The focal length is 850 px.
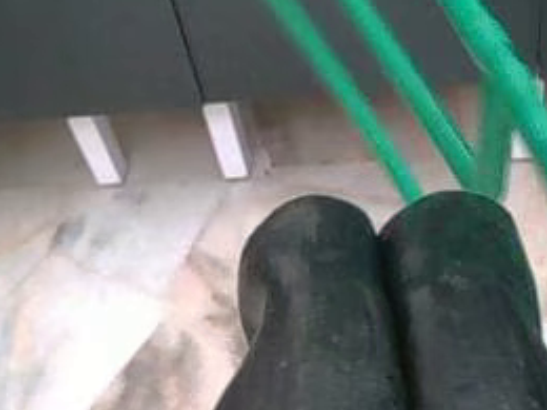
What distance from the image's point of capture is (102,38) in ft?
2.999

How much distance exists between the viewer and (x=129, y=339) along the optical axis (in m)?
1.038

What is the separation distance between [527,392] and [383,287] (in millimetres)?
25

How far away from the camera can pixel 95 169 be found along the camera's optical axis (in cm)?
120.8

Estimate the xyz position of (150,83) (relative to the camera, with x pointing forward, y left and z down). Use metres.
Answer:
(0.952, 0.134, -0.134)

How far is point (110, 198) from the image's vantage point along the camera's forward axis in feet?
3.952

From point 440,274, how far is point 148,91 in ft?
2.958

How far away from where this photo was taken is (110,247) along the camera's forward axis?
3.760 ft

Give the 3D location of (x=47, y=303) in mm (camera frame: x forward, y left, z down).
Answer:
(1098, 285, 127)

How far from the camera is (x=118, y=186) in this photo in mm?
1217

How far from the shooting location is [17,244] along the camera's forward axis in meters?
1.178

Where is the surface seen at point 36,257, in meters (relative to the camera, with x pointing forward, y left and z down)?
(1.156, 0.314, 0.071)

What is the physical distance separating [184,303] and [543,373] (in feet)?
3.297

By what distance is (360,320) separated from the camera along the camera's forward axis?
72 millimetres

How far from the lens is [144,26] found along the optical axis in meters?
0.897
